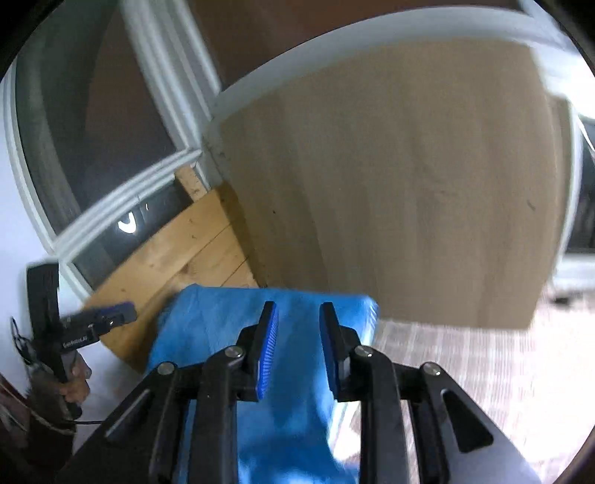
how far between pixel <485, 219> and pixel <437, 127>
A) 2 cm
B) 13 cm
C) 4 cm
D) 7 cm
B)
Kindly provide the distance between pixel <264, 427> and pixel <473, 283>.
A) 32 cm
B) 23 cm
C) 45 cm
A)
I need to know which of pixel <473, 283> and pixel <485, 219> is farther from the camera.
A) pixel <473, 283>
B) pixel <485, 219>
A)
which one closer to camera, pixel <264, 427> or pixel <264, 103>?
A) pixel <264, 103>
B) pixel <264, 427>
B)
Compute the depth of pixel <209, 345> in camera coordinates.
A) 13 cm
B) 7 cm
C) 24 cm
C)
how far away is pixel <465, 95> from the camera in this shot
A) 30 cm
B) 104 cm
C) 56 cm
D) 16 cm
D)
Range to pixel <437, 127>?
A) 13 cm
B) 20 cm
B)
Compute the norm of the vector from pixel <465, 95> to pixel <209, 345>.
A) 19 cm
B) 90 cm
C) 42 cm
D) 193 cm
C)
